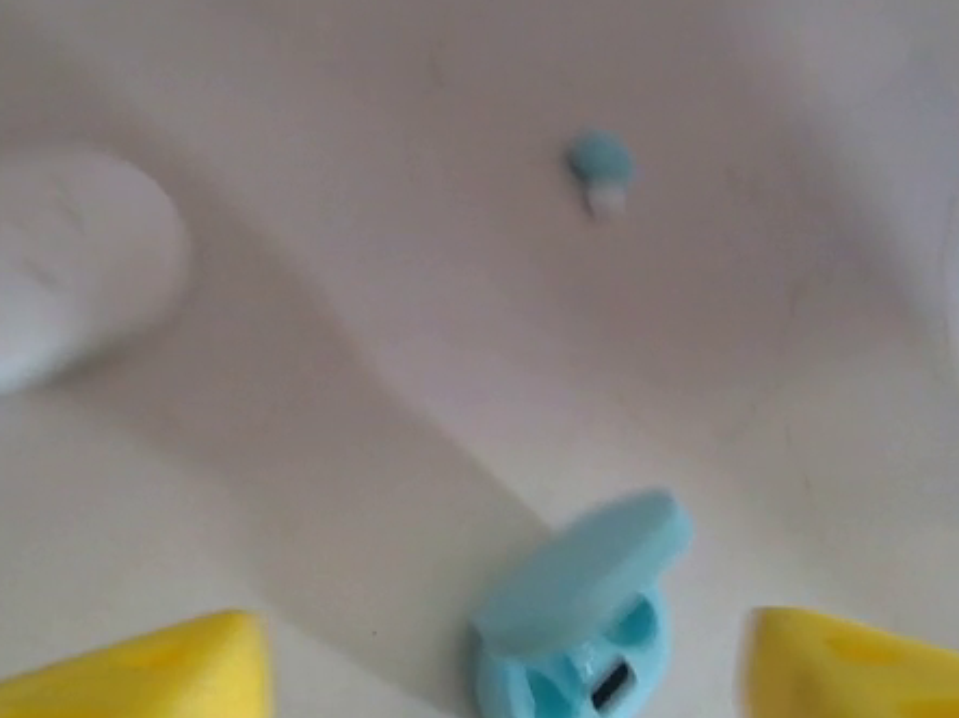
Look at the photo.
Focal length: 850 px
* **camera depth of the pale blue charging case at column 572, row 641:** 17.6 centimeters
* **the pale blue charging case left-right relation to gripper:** Right
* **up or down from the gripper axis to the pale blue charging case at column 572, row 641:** Down
